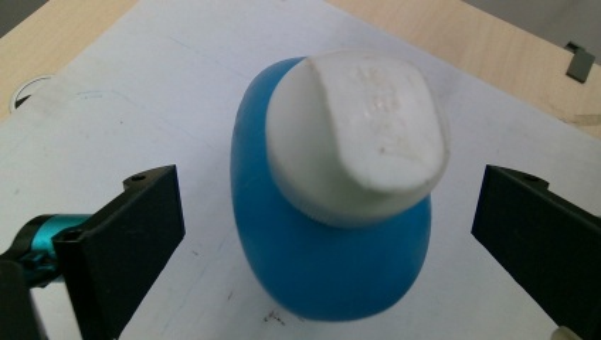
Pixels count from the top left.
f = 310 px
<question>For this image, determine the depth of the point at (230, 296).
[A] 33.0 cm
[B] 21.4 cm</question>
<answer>B</answer>
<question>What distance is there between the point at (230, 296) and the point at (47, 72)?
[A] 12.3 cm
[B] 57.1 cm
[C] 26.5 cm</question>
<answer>C</answer>
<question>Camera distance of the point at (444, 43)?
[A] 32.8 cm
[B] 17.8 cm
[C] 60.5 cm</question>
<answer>A</answer>
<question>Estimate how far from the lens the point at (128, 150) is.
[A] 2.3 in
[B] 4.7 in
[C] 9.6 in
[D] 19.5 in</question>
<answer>C</answer>
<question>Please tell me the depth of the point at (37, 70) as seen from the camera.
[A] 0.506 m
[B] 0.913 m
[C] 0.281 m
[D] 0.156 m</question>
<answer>C</answer>
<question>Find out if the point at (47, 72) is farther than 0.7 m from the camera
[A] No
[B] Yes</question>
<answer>A</answer>
